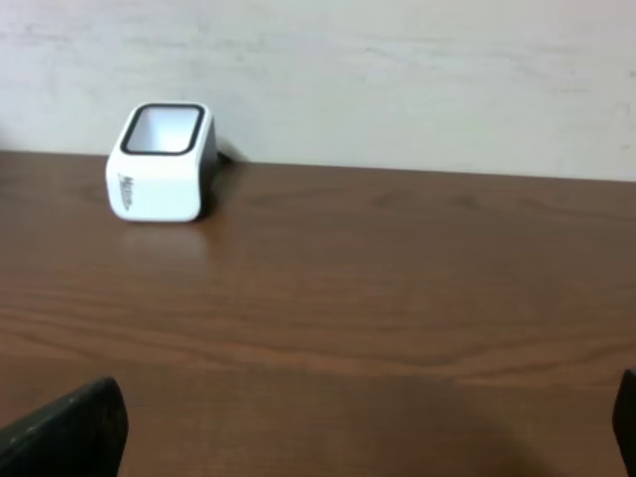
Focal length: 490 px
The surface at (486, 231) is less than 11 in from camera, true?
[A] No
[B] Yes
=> [A]
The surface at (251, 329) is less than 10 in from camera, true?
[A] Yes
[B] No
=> [B]
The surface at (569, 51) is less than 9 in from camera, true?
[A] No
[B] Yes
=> [A]
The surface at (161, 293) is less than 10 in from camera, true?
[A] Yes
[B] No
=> [B]
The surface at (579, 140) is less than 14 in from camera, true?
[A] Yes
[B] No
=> [B]
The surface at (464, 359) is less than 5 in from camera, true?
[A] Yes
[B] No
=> [B]
